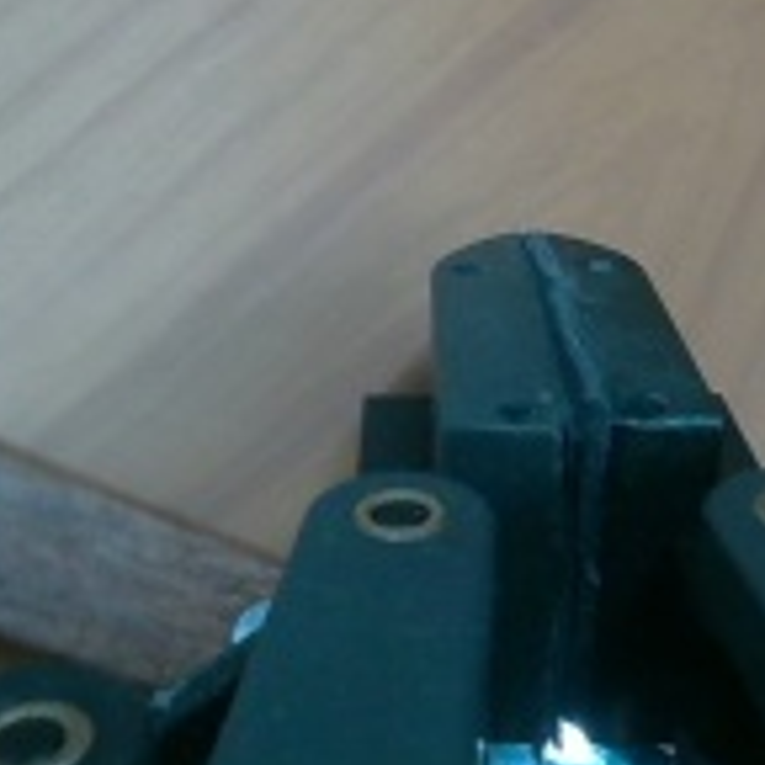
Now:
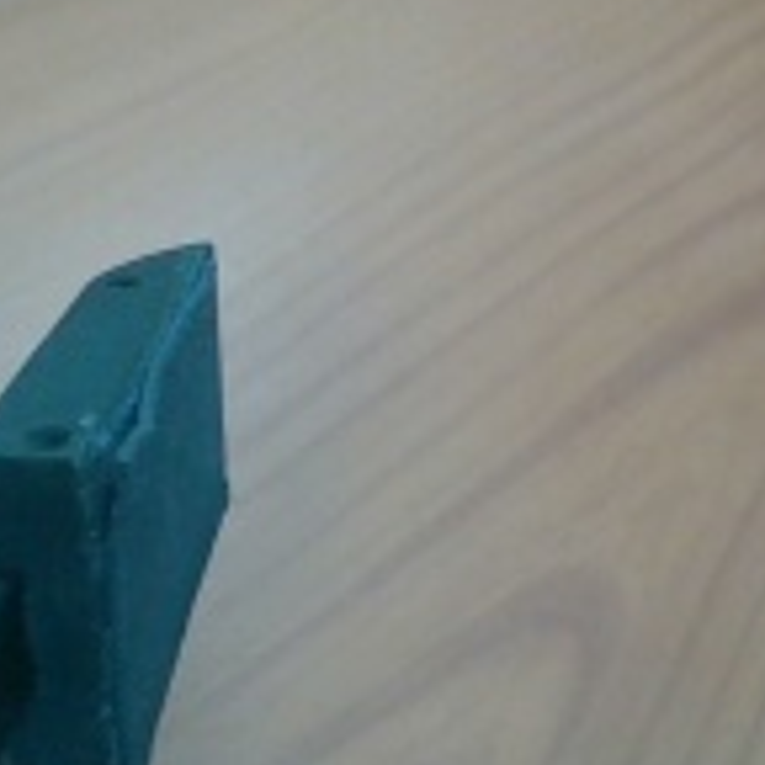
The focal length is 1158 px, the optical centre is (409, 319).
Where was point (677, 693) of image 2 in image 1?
hidden
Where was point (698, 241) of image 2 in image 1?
out of view
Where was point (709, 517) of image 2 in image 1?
[711, 167]
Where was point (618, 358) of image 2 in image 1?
out of view
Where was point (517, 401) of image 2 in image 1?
[423, 27]
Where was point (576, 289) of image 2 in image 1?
out of view
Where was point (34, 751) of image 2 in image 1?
on the gripper
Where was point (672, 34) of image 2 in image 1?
out of view
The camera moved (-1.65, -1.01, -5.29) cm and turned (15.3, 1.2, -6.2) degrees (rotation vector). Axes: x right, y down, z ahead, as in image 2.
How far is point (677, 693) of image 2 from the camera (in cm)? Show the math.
Match in image 1: hidden, so can't triangulate
Depth by eye ≈ 16.6 cm
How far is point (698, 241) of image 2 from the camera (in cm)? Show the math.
Match in image 1: out of view, so can't triangulate
Depth by eye ≈ 22.1 cm
